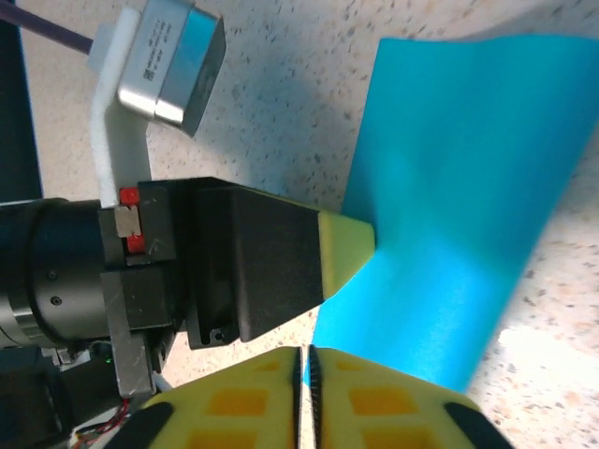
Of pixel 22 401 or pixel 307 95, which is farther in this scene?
pixel 22 401

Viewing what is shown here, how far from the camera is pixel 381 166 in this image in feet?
0.527

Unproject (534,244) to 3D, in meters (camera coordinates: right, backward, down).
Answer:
(0.082, -0.127, 0.006)

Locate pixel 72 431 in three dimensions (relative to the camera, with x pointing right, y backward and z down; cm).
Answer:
(-23.9, -38.0, 21.3)

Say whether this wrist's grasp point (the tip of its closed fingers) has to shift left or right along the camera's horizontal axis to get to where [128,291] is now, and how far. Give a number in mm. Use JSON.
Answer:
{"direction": "left", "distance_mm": 52}

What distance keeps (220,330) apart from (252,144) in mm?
114

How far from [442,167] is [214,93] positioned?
0.500 feet

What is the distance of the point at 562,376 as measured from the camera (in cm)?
12.8

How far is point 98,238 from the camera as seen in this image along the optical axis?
13.1 cm

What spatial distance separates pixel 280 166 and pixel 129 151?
0.086 metres

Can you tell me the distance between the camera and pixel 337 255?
0.143 metres

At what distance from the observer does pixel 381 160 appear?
160mm

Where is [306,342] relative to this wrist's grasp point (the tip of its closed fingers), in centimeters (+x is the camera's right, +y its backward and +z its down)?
(0.2, -12.3, 3.3)

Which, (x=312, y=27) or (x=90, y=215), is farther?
(x=312, y=27)

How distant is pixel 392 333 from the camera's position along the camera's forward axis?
0.170 metres

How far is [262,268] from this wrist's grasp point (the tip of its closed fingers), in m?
0.051

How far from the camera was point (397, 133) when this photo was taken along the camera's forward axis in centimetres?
15.3

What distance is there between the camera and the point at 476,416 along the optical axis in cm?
5.8

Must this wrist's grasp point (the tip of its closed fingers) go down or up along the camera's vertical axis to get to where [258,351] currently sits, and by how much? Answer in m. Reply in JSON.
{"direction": "down", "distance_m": 0.049}

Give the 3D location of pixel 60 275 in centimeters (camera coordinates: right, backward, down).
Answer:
(-8.4, -12.7, 1.6)

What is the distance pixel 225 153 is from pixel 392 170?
0.118m

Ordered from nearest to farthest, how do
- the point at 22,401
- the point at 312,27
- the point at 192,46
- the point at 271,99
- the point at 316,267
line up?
the point at 192,46 → the point at 316,267 → the point at 312,27 → the point at 271,99 → the point at 22,401

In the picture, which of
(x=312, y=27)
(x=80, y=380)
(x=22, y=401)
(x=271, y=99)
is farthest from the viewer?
(x=80, y=380)

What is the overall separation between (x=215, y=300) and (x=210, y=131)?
135 millimetres

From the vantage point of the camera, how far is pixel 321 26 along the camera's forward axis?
6.60 inches

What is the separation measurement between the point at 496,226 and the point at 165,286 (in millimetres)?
116

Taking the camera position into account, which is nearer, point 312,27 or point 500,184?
point 500,184
